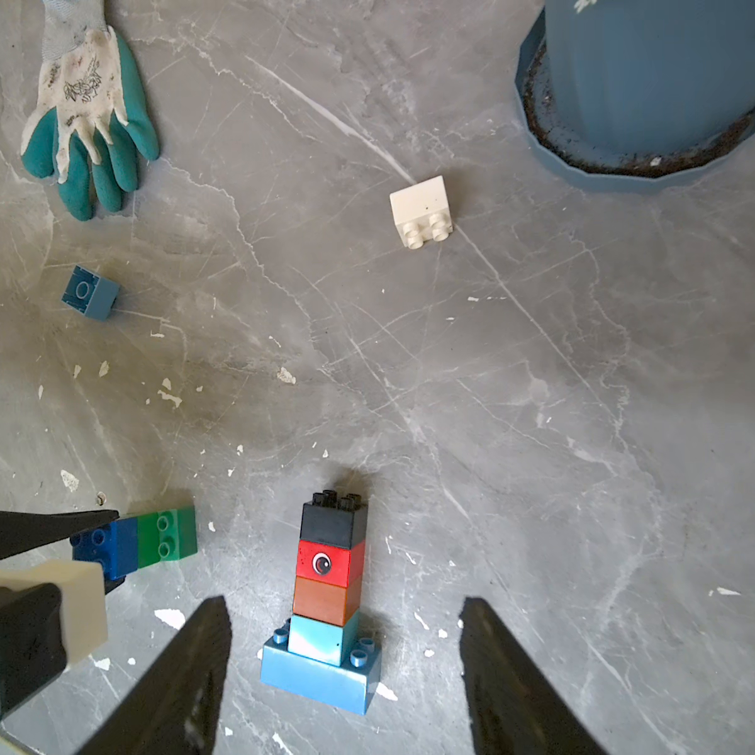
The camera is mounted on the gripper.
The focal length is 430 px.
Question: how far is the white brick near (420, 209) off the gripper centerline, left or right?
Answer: right 4.8 centimetres

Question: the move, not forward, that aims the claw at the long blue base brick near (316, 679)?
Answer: left 1.2 centimetres, down 15.6 centimetres

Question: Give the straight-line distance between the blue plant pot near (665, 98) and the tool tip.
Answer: ~24.4 centimetres

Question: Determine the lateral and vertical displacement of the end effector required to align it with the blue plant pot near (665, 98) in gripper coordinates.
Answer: right 14.6 centimetres, up 10.8 centimetres

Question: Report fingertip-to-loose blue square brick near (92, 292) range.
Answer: ~33.8 centimetres

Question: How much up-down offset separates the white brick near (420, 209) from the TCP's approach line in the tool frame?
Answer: up 5.9 centimetres

